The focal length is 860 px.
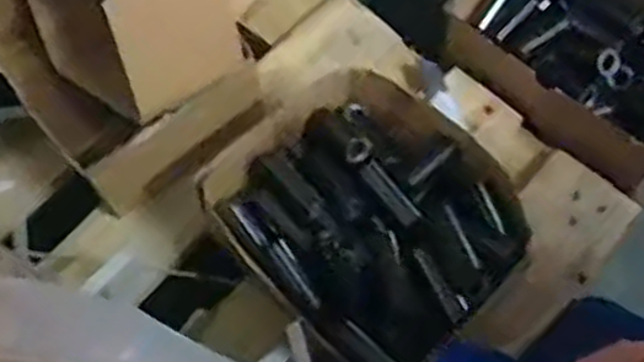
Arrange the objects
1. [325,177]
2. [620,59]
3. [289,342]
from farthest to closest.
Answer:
[620,59] → [325,177] → [289,342]

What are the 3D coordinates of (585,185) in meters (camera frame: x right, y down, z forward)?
(0.204, 0.004, 0.663)

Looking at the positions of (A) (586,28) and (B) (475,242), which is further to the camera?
(A) (586,28)

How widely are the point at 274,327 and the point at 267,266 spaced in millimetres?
78

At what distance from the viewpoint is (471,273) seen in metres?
0.55

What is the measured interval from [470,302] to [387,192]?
0.308ft

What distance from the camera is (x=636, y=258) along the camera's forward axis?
0.64 m

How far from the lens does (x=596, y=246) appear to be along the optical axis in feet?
2.10

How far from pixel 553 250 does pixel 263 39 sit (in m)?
0.30

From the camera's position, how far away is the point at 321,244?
0.58 meters

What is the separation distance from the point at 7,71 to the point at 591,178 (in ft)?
1.47

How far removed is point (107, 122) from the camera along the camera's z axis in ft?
2.11

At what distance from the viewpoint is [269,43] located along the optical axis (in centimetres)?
74.6

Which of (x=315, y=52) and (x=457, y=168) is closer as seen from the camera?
(x=457, y=168)

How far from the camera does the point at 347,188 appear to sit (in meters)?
0.59

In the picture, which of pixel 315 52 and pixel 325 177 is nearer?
pixel 325 177

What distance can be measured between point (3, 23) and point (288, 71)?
0.22 m

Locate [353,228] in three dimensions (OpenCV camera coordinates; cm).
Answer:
(2.1, 3.2, 57.9)

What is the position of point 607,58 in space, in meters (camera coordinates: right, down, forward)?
(0.226, -0.097, 0.675)

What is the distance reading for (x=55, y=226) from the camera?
0.65m

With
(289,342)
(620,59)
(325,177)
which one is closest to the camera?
(289,342)

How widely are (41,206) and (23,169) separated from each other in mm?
67

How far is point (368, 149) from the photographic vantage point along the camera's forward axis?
60.1cm
